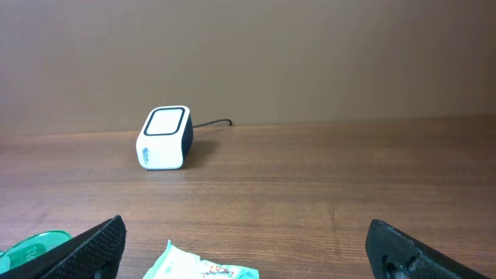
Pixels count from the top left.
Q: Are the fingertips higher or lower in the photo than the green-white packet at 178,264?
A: Higher
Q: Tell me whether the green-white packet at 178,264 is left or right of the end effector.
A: Left
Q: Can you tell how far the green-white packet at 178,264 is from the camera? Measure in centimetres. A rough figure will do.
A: 26 centimeters
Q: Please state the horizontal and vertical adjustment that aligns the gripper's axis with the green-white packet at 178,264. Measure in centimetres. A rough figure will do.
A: 7 centimeters to the left, 15 centimeters down
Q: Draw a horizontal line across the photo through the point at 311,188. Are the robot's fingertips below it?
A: Yes
